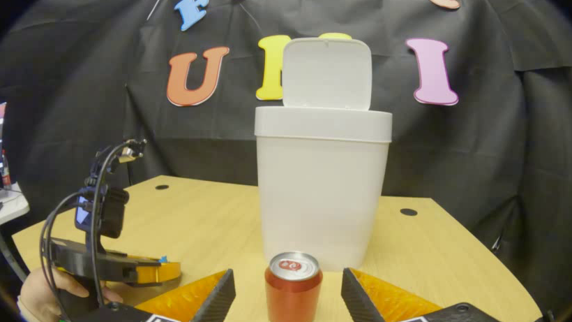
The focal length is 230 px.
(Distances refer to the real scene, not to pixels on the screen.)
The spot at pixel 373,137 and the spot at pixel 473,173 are 66.9cm apart.
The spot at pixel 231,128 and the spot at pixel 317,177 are 61.1cm apart.
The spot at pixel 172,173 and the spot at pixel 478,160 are 129.5cm apart.
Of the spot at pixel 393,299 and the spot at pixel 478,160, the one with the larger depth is the spot at pixel 478,160.
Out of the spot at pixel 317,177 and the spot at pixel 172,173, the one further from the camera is the spot at pixel 172,173.
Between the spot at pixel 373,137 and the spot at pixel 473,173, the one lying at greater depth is the spot at pixel 473,173.
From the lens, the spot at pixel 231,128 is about 83.9cm away.
